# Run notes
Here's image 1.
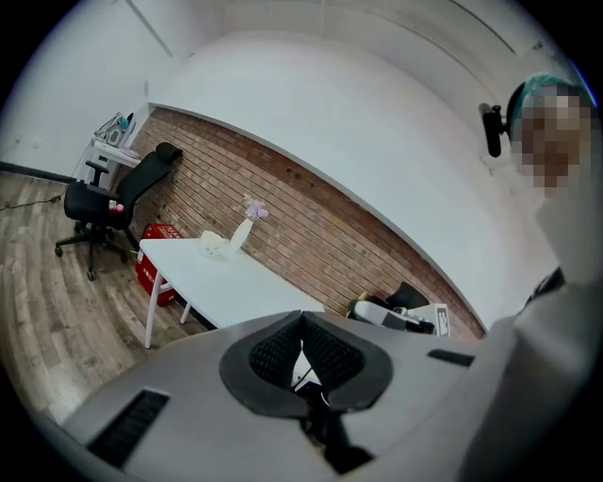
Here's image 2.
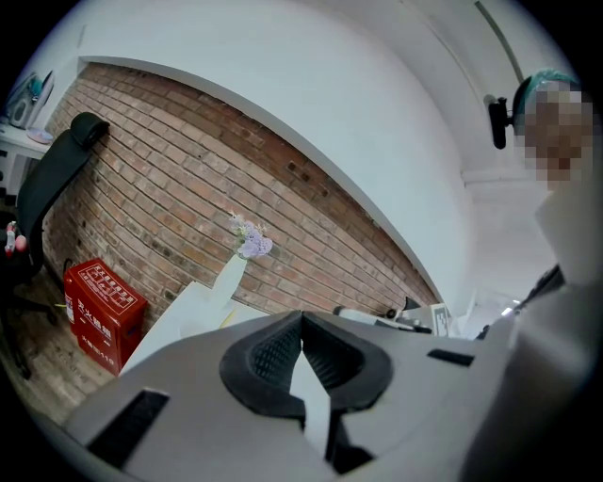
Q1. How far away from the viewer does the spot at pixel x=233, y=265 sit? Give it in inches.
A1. Estimated at 17.2 inches.

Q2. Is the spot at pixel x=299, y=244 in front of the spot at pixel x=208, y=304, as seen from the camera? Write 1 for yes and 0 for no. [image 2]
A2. 0

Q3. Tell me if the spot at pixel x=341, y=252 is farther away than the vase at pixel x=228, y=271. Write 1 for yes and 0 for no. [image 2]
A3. 1

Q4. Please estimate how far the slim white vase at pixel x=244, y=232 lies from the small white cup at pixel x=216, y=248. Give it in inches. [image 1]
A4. I get 10.1 inches.

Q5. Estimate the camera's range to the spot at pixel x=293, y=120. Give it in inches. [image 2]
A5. Approximately 16.5 inches.

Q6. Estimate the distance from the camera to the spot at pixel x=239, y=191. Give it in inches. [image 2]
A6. Maybe 20.9 inches.

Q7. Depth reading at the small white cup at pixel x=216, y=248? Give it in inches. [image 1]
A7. Estimated at 22.3 inches.

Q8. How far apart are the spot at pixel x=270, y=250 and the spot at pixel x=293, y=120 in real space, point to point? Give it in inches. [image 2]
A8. That's roughly 20.6 inches.

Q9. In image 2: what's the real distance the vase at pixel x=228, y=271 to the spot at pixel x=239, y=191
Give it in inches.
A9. 12.5 inches or so.

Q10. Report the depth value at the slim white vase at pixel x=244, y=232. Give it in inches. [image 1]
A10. Roughly 31.7 inches.

